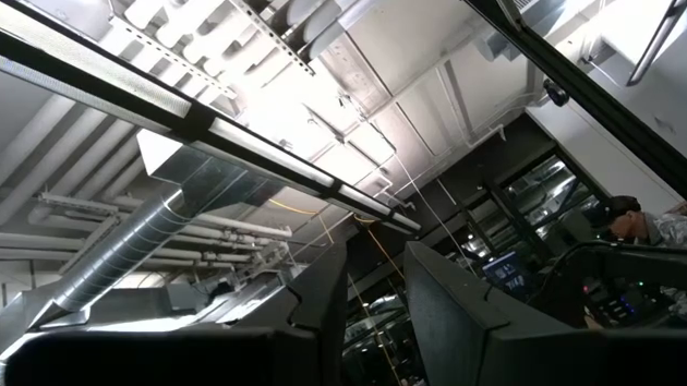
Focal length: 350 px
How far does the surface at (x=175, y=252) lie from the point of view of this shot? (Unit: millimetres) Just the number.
3558
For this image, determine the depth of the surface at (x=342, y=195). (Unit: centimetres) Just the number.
270.9
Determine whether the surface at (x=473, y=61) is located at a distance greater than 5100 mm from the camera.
no
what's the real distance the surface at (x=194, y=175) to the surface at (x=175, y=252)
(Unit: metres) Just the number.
1.790
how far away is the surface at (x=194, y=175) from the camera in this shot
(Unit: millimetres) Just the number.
2125
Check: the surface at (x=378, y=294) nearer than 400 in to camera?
yes
